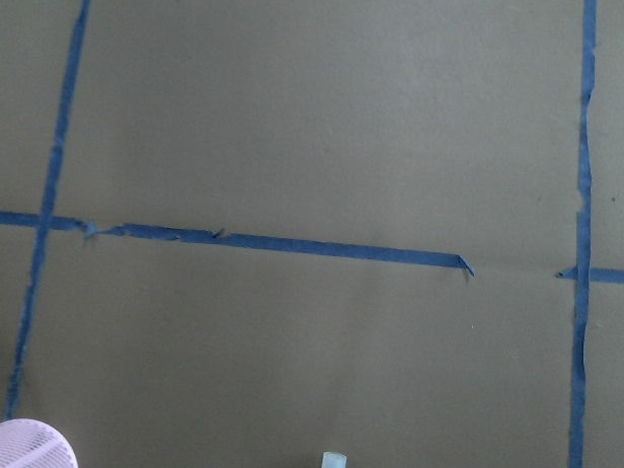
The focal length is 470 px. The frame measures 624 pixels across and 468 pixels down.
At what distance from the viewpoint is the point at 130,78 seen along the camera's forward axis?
1.189 ft

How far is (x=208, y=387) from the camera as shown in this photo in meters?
0.333

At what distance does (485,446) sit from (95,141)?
0.359m

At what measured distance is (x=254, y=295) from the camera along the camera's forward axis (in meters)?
0.340

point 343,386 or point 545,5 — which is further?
point 545,5

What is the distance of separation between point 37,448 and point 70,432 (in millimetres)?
27

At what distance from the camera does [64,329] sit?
34.0 cm

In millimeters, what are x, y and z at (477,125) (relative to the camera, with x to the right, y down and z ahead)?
(125, -83, 353)

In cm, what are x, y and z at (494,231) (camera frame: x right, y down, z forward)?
(13.4, -0.2, 34.3)

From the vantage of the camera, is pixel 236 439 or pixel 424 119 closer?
pixel 236 439

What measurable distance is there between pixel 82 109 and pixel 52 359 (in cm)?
18.6

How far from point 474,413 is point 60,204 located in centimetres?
33.6

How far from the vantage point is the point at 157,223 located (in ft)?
1.142

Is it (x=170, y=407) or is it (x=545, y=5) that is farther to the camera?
(x=545, y=5)

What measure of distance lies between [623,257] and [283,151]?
0.262 m

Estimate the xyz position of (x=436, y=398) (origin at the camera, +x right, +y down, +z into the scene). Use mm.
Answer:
(87, 116, 329)

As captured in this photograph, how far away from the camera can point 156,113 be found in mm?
358

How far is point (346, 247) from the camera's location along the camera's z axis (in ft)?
1.127

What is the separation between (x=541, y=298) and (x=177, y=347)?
26.4cm

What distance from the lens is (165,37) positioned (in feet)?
1.201

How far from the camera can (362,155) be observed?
1.153 feet
